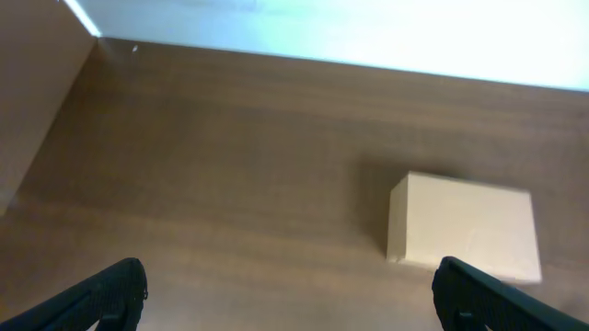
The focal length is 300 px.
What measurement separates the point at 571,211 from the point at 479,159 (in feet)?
0.621

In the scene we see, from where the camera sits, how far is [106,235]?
544 millimetres

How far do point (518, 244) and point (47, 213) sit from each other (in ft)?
2.681

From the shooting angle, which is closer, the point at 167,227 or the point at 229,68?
the point at 167,227

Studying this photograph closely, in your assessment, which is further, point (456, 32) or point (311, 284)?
point (456, 32)

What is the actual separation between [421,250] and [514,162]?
0.347 meters

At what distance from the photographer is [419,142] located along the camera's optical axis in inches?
24.77

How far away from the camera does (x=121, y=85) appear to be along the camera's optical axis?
683 mm

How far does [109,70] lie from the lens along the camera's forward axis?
27.56 inches

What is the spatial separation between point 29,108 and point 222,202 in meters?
0.433

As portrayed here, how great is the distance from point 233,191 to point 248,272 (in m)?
0.154

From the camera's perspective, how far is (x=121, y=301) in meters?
0.081

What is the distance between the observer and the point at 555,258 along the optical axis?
0.538 meters

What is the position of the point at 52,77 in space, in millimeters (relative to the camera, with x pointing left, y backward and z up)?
(522, -634, 190)

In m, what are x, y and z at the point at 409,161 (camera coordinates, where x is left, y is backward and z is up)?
(-0.233, -0.612, 0.010)

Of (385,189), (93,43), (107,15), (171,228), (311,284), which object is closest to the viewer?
(311,284)

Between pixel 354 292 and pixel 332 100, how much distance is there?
398mm

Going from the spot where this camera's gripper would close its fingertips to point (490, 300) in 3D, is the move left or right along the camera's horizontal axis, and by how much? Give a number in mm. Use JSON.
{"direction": "right", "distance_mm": 47}

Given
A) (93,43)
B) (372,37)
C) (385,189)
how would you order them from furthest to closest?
1. (93,43)
2. (372,37)
3. (385,189)

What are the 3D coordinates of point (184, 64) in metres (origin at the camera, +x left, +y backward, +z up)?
(0.266, -0.707, 0.242)

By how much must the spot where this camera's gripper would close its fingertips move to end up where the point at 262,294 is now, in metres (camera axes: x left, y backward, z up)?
(0.056, -0.413, -0.185)

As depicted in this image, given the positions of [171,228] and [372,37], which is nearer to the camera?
[171,228]

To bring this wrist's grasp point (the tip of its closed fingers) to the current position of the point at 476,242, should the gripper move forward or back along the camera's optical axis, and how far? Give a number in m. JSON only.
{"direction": "forward", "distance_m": 0.350}

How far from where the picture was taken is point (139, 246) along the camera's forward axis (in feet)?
1.760

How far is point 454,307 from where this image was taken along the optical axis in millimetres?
85

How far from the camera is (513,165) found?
2.004 ft

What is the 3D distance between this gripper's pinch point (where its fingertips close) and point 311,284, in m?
0.454
